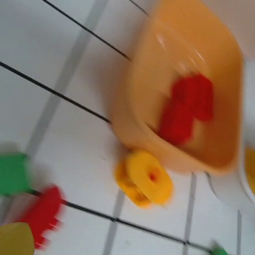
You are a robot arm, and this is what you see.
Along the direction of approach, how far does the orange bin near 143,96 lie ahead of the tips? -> 25.1 cm
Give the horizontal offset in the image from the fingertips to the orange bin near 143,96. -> 1.7 cm left
